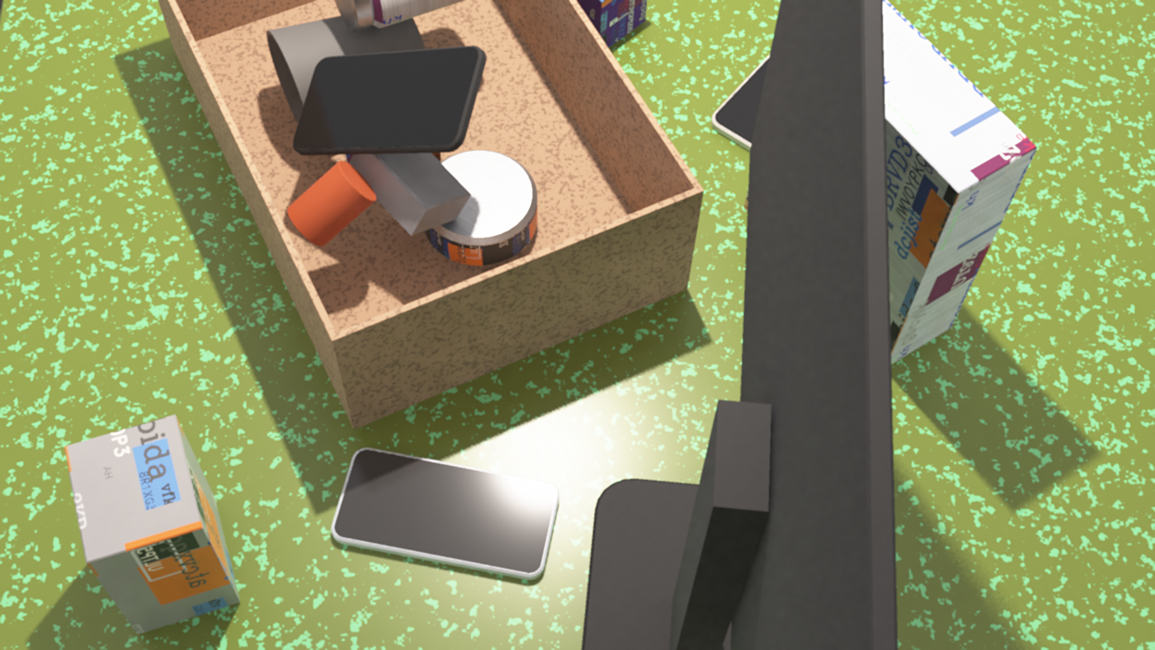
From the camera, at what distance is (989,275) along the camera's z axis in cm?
105.3

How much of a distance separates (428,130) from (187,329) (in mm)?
233

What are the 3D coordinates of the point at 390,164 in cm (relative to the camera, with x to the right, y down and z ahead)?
(-12.8, -11.0, 98.1)

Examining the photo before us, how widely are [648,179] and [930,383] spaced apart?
9.60 inches

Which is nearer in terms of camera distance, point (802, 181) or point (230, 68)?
point (802, 181)

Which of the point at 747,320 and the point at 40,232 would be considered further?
the point at 40,232

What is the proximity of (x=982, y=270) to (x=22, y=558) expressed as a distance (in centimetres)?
69.5

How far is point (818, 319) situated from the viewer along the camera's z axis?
55.3 cm

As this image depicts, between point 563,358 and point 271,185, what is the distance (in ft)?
0.864

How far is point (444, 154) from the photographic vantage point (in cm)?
109.5

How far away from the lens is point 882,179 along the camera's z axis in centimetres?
47.7

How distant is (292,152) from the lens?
1.092 m

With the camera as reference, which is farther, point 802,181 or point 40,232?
point 40,232

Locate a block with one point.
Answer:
[413, 188]

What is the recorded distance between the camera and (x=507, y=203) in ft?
3.378

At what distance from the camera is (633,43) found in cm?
116.1

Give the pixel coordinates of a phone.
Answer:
(390, 102)

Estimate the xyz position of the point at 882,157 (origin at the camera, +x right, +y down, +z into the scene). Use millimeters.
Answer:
(102, -56, 482)

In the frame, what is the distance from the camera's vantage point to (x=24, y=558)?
923 mm
